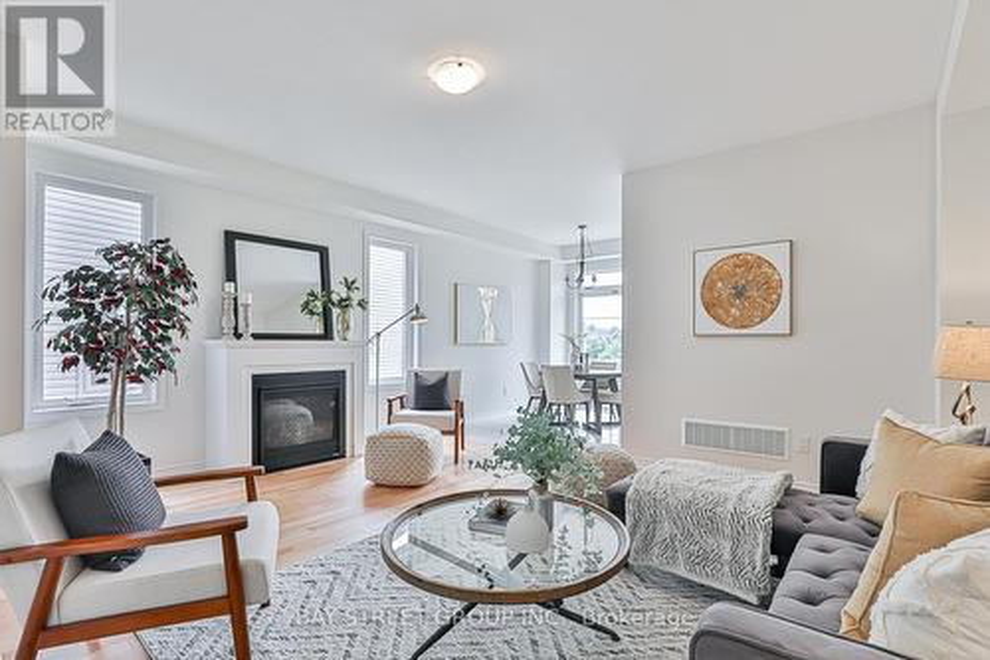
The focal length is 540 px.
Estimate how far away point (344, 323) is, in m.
5.277
